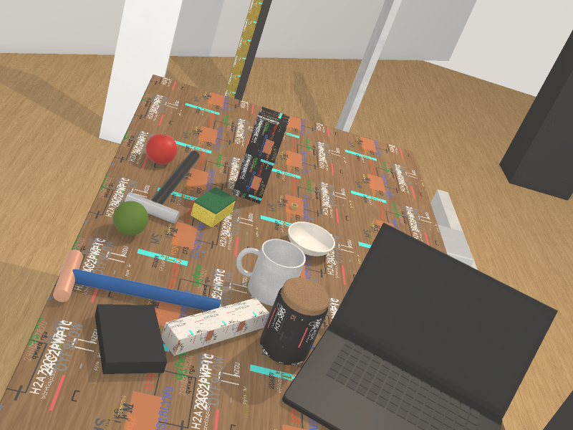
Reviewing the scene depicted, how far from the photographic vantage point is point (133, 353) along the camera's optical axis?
3.472 ft

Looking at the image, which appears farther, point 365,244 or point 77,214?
point 77,214

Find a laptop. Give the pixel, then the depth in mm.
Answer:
(420, 345), 1262 mm

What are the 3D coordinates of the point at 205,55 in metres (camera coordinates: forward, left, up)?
(4.317, 0.507, 0.994)

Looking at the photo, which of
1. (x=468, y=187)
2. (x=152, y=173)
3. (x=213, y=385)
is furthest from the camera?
(x=468, y=187)

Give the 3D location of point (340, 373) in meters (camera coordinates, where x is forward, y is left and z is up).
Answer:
(1.186, -0.093, -0.272)

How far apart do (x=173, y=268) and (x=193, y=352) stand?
21.6 centimetres

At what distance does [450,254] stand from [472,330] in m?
1.227

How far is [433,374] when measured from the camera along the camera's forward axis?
4.110 ft

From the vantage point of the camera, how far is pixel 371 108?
14.689ft

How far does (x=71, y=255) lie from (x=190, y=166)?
457 mm

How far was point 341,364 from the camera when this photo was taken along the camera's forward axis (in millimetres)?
1206

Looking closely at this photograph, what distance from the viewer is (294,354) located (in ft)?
3.808

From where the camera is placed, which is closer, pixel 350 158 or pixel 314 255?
pixel 314 255

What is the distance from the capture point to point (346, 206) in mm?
1710

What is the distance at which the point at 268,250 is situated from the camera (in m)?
1.323

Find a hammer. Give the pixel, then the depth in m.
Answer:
(123, 287), 1.184 m

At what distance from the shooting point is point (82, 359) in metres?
1.052

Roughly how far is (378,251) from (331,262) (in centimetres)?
20.5
